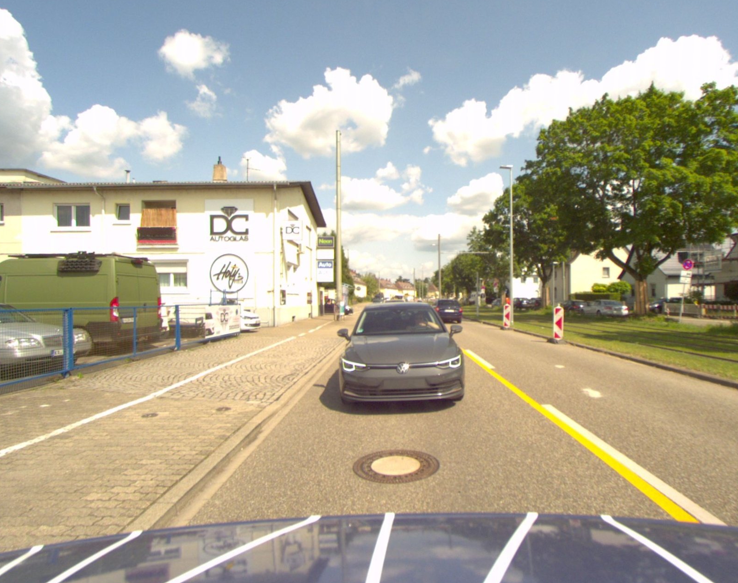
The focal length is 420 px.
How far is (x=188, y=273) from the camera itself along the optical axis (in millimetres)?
22209

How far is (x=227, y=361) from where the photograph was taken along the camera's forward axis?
10.8 metres

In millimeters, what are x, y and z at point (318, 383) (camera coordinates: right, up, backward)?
(-1000, -1854, -8530)

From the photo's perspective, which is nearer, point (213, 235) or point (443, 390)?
point (443, 390)

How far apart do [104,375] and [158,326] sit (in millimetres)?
3435

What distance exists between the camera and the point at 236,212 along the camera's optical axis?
2195cm

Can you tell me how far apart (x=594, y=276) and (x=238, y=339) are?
59700mm

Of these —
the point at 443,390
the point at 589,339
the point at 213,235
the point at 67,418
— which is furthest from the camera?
the point at 213,235

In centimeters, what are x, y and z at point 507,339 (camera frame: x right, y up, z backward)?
(516, -181, -1540)

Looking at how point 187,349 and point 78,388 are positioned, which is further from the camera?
point 187,349

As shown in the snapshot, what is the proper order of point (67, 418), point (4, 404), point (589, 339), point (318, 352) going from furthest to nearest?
point (589, 339) > point (318, 352) > point (4, 404) > point (67, 418)

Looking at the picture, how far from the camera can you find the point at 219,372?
9.37m

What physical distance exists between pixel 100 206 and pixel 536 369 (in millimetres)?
22609

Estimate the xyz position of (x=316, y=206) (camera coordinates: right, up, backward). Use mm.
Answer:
(-3616, 5869, -29830)

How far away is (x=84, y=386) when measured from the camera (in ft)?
26.3

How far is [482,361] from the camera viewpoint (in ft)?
33.0

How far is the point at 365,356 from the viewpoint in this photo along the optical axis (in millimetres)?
5843

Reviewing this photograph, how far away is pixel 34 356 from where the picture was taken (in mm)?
7136

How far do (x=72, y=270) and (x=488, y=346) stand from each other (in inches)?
448

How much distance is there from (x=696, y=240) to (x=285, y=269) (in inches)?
991

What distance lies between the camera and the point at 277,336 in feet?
58.4

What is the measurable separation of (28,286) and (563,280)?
220 feet

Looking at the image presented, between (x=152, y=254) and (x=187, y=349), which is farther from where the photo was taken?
(x=152, y=254)
